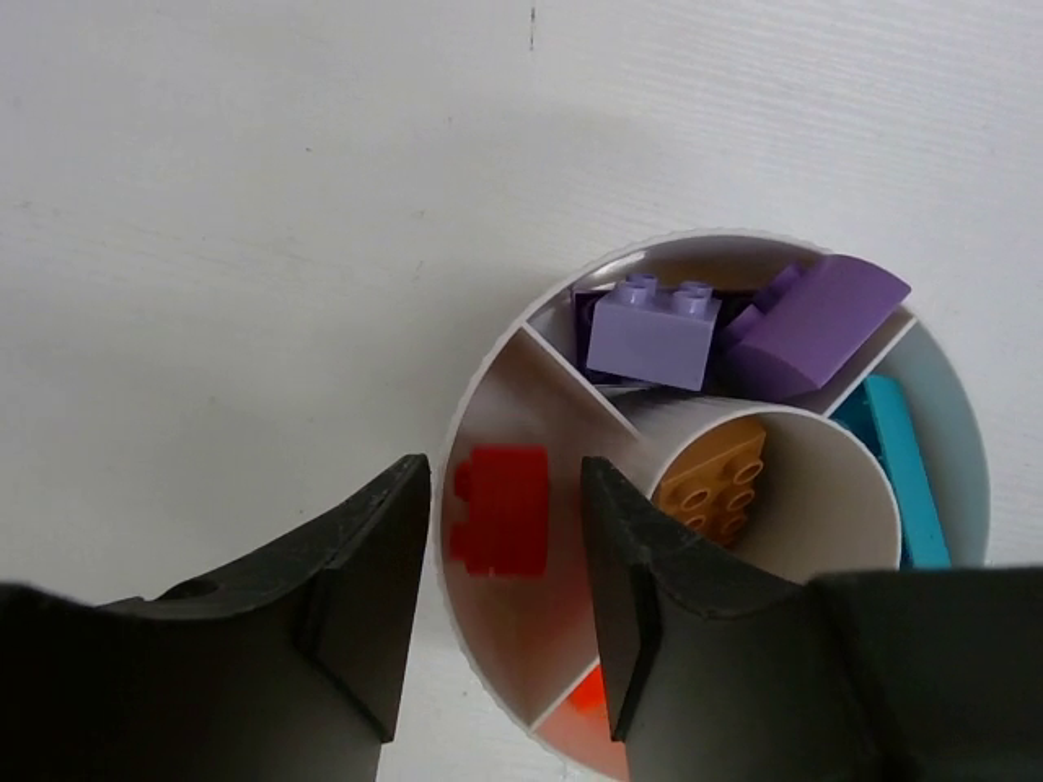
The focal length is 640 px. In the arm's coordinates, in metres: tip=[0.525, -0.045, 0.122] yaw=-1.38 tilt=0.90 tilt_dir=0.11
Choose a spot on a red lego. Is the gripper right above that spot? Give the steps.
Red lego: pixel (506, 479)
Spot straight below the gripper: (498, 465)
Offset right in the picture ≈ 0.001 m
Offset up in the picture ≈ -0.004 m
Picture right, in the arm's axes = (cos(yaw), sin(yaw)) = (cos(-1.38), sin(-1.38)) = (0.190, -0.982)
Picture up, in the arm's axes = (-sin(yaw), cos(yaw)) = (0.982, 0.190)
Move = offset right × picture right + offset up × picture up = 0.001 × (0.190, -0.982) + (-0.004) × (0.982, 0.190) = (-0.004, -0.002) m
Goal = tip + move = (0.525, -0.045) + (-0.004, -0.002) = (0.521, -0.047) m
Distance to move = √((-0.004)² + (-0.002)²) = 0.004 m
Lined up (within 0.02 m)? 0.004 < 0.02, so yes
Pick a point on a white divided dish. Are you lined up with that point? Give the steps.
White divided dish: pixel (827, 514)
Spot straight below the gripper: (498, 465)
Offset right in the picture ≈ 0.080 m
Offset up in the picture ≈ -0.012 m
Picture right, in the arm's axes = (cos(yaw), sin(yaw)) = (cos(-1.38), sin(-1.38)) = (0.190, -0.982)
Picture up, in the arm's axes = (-sin(yaw), cos(yaw)) = (0.982, 0.190)
Move = offset right × picture right + offset up × picture up = 0.080 × (0.190, -0.982) + (-0.012) × (0.982, 0.190) = (0.003, -0.081) m
Goal = tip + move = (0.525, -0.045) + (0.003, -0.081) = (0.528, -0.126) m
Distance to move = √(0.003² + (-0.081)²) = 0.081 m
Lined up (within 0.02 m)? 0.081 ≥ 0.02, so no
